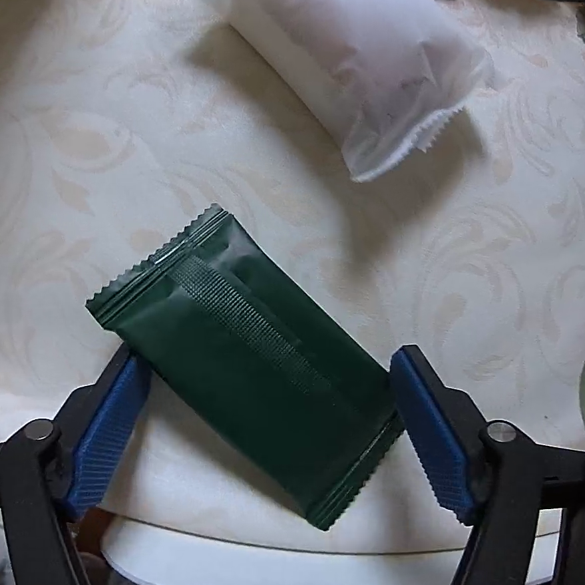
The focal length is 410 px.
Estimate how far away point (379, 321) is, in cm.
12.8
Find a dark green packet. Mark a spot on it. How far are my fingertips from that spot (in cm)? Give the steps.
Where the fingertips would meet: pixel (271, 352), depth ≈ 13.1 cm
Dark green packet: pixel (252, 370), depth ≈ 11.1 cm
Forward = object depth - fingertip depth = 11.1 - 13.1 = -2.0 cm
Right of the fingertips ≈ -0.5 cm
Down from the fingertips ≈ 0.0 cm
Total distance = √(forward² + right² + down²) = √((-2.0)² + (-0.5)² + 0.0²) = 2.1 cm
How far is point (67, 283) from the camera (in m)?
0.122
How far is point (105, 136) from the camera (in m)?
0.134
